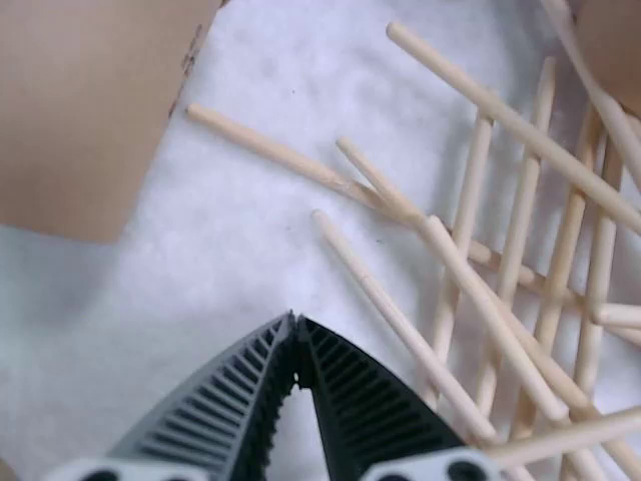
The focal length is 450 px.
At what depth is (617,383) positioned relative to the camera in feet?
0.434

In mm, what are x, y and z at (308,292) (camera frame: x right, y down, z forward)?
(-4, 16, 144)

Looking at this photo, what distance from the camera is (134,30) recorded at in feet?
0.356

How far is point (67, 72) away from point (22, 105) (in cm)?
1.2

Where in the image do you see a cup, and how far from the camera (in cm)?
(90, 110), 10.7 cm

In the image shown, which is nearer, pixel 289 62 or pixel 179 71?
pixel 179 71

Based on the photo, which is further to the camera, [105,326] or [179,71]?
[105,326]

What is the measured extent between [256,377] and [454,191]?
87 millimetres

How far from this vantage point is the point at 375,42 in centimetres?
16.0

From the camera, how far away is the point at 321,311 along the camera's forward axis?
14.3cm

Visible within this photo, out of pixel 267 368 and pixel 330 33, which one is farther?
pixel 330 33

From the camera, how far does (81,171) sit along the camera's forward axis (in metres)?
0.109

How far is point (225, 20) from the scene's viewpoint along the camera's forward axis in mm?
167

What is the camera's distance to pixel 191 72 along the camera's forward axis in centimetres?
16.3

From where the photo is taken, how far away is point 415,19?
0.161m

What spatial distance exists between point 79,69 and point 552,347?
0.146 m

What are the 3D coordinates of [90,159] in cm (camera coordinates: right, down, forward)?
(-5.6, -2.0, 10.9)

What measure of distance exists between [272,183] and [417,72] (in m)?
0.063
